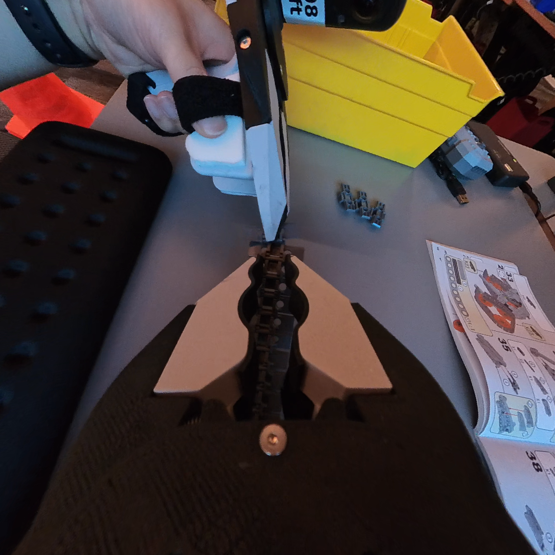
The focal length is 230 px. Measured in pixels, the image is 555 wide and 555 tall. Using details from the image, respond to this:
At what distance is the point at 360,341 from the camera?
0.08 meters

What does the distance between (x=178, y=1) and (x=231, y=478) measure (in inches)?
8.66

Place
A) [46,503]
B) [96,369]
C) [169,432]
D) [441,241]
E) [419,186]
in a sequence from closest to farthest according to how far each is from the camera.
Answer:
[169,432]
[46,503]
[96,369]
[441,241]
[419,186]

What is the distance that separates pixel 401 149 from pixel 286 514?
36.7 cm

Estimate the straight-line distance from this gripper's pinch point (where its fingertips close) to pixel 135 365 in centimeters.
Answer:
10.1

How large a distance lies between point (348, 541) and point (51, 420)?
14.7cm

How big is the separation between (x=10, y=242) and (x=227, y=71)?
0.17 m

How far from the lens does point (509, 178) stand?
1.141 ft

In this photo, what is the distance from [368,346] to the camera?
0.08 meters

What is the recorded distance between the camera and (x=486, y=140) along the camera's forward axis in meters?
0.38

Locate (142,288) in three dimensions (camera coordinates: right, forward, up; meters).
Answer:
(-0.095, 0.164, -0.008)

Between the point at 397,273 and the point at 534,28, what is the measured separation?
108.46 inches

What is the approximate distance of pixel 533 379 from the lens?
0.19 m

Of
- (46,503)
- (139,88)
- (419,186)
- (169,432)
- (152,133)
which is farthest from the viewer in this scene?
(419,186)

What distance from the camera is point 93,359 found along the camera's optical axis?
13.7 centimetres

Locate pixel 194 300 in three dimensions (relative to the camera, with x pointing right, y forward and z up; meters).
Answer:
(-0.061, 0.170, -0.017)

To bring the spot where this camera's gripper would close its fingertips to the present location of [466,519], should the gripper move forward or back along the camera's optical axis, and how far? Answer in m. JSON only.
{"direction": "back", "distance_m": 0.113}

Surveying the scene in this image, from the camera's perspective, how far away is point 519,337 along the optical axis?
8.64 inches

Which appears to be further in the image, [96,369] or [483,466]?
[483,466]

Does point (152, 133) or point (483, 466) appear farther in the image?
point (152, 133)

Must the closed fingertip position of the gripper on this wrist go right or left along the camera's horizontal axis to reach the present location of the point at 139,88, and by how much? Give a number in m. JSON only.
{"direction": "left", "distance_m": 0.095}

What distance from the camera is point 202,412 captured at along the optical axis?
0.06 meters

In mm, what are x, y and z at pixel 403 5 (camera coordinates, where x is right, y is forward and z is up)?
(76, 141, 165)

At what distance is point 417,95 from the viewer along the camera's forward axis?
24.3cm

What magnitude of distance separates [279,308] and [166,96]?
0.16 m

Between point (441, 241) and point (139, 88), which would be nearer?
point (139, 88)

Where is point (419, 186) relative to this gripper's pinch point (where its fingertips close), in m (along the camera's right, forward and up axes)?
(0.191, 0.157, 0.108)
